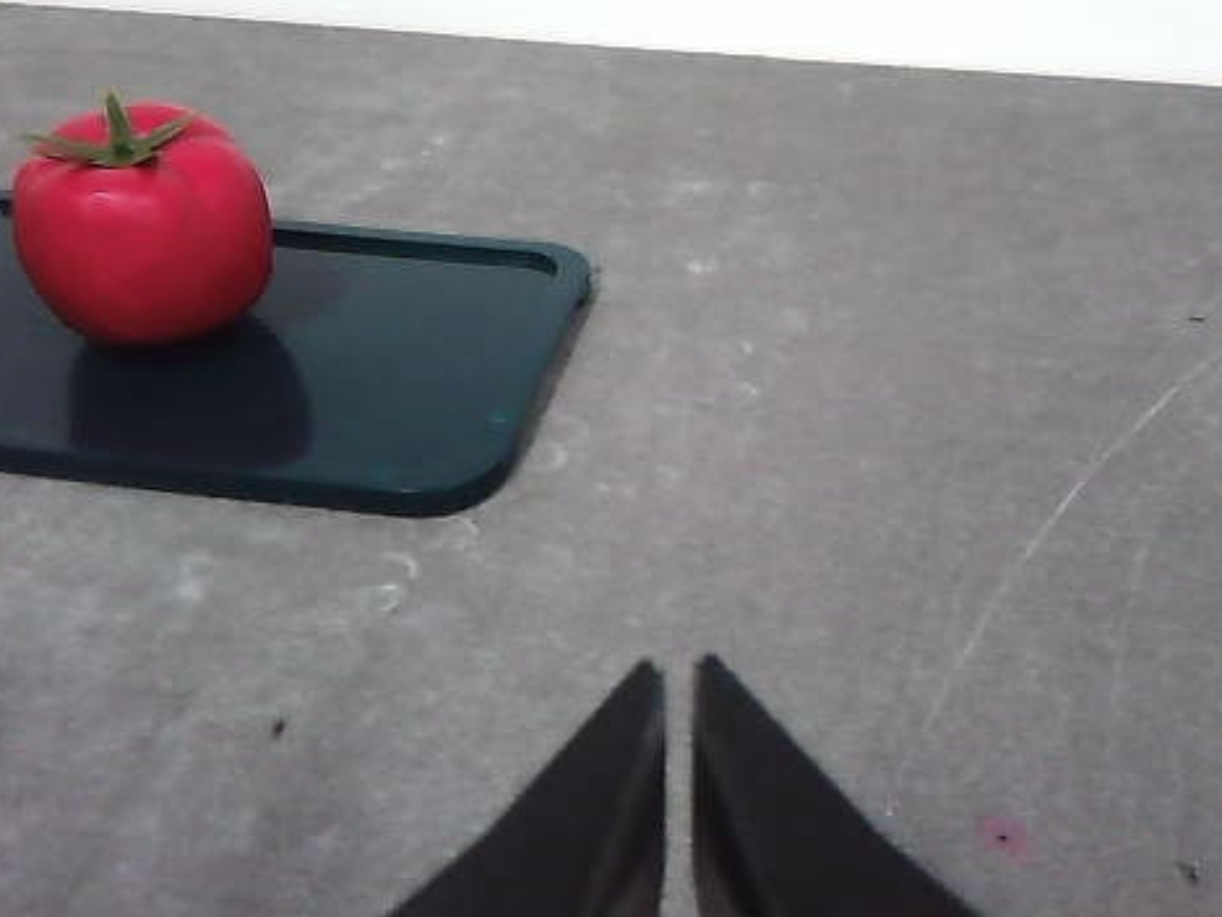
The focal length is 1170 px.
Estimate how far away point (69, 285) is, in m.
0.355
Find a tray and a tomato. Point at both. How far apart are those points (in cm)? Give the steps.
Tray: at (386, 368), depth ≈ 38.3 cm
Tomato: at (144, 248), depth ≈ 35.2 cm
Offset across the image ≈ 7.3 cm
Depth offset = 38.3 − 35.2 = 3.1 cm
Distance = √(offset across the image² + depth offset²) = √(7.3² + 3.1²) = 7.9 cm
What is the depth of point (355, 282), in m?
0.432
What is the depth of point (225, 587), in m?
0.302
